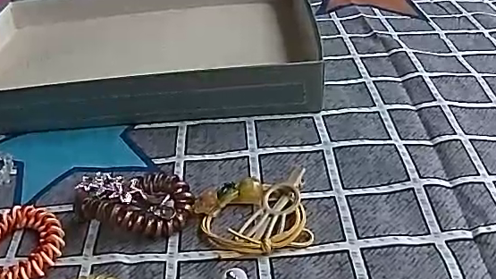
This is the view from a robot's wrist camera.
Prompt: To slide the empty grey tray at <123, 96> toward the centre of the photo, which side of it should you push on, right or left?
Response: Left.

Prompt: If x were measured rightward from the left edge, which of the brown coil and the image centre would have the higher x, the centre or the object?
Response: The centre.

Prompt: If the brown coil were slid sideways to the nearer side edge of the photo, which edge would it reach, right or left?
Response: Left.

